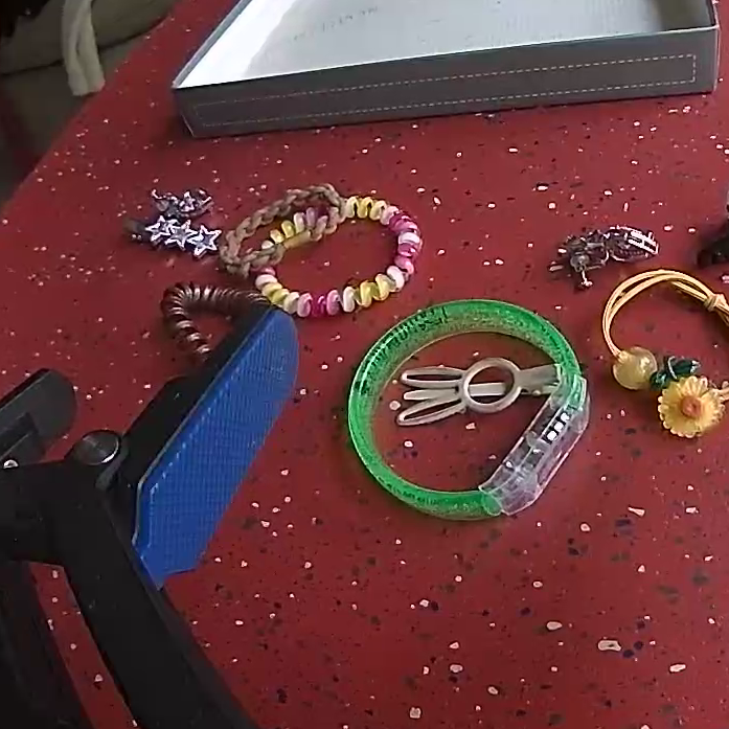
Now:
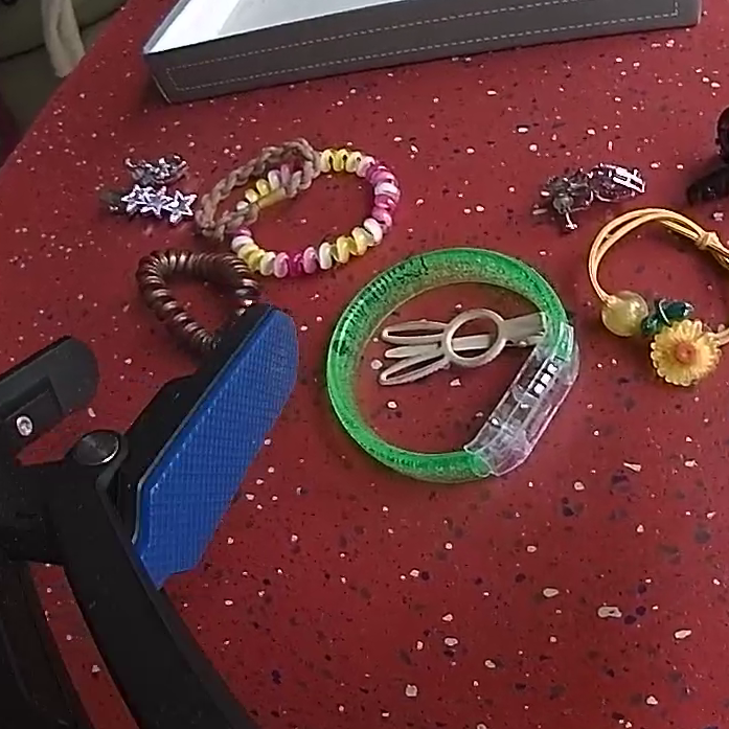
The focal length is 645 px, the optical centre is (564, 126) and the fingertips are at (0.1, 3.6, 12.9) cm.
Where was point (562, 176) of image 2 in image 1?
[579, 235]
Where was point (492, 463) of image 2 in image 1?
[503, 503]
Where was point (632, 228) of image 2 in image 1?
[644, 288]
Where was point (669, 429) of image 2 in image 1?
[672, 478]
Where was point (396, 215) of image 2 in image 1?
[418, 265]
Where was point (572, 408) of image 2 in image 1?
[581, 455]
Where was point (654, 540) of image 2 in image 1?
[653, 580]
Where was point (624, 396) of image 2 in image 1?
[631, 446]
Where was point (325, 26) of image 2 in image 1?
[353, 75]
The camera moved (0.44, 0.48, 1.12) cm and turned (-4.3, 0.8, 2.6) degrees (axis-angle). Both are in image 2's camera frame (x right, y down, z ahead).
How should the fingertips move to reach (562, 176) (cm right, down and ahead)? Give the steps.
Same point in image 1: (579, 235)
Lens distortion: small
Without the rotation = (579, 235) rotated by (4.3, -0.8, -2.6) degrees = (574, 185)
Shift in x = 574 - 562 = 12 px
Pixels from centre = 574 - 564 = 10 px
Depth = (focal length × move right - pixels from centre × move ahead) / shift = (645 × 0.44 - 10 × 1.12) / 12 = (283.8 - 11.2) / 12 = 272.6 / 12 = 22.7 cm
Right of the camera = (x - centre x) × depth / focal length = (562 - 564) × 22.7 / 645 = -0.1 cm
Down from the camera = (y - centre y) × depth / focal length = (176 - 126) × 22.7 / 645 = 1.8 cm
From the fingertips = (right, down, depth) - fingertips = (-0.1, 1.8, 22.7) - (0.1, 3.6, 12.9) = (-0.2, -1.8, 9.8) cm
Between the fingers? no
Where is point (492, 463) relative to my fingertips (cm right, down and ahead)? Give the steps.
Same point in image 1: (503, 503)
Lens distortion: too large to triangulate
Estimated depth ≈ 15.2 cm
Right of the camera ≈ -1.9 cm
Down from the camera ≈ 8.9 cm
From the fingertips = (right, down, depth) - fingertips = (-1.9, 8.9, 15.2) - (0.1, 3.6, 12.9) = (-2.0, 5.3, 2.3) cm
Between the fingers? no
